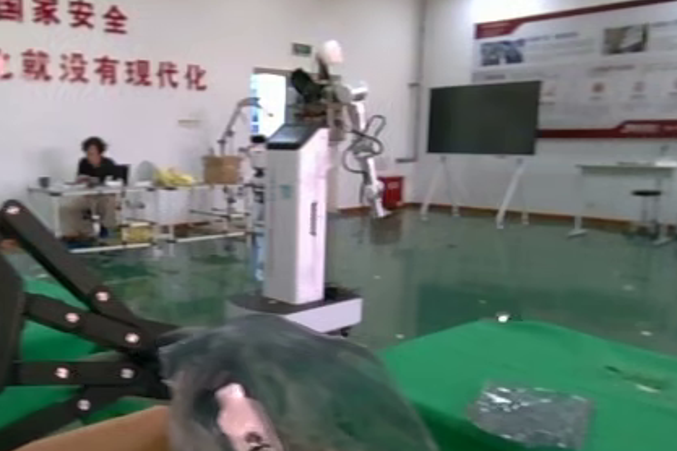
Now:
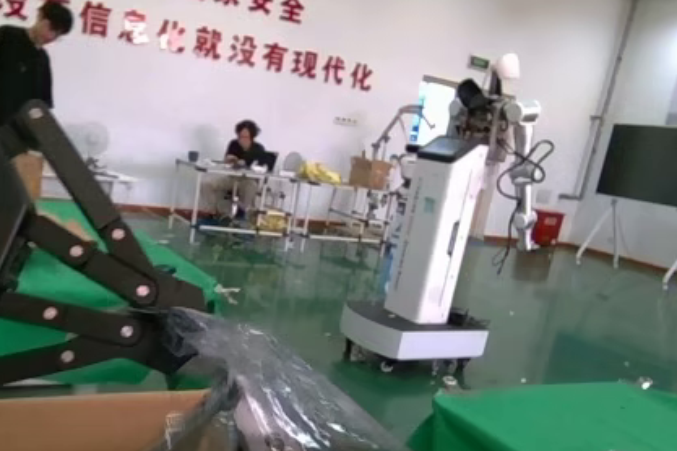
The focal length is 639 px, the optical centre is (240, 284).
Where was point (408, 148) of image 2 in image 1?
[253, 139]
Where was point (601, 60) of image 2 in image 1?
[407, 32]
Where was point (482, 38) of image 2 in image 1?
[299, 25]
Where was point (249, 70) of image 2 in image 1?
[83, 87]
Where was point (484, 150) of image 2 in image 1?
[325, 132]
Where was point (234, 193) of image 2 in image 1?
[94, 212]
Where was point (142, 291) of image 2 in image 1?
[131, 338]
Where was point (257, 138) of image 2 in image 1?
[105, 153]
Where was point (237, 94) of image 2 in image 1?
[76, 113]
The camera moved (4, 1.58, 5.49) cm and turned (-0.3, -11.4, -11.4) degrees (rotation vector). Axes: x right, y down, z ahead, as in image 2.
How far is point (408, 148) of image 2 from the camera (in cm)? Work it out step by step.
Match in image 1: (253, 139)
Lens distortion: small
Without the rotation = (253, 139) rotated by (0.3, 11.4, 11.4) degrees = (412, 150)
Disparity in x = 412 - 408 = 4 px, too small to triangulate
Depth by eye ~ 628.7 cm
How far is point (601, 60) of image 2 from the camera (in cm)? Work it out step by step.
Match in image 1: (407, 32)
Lens distortion: small
Without the rotation = (407, 32) rotated by (0.3, 11.4, 11.4) degrees = (605, 61)
Disparity in x = 605 - 601 = 4 px, too small to triangulate
Depth by eye ~ 742.7 cm
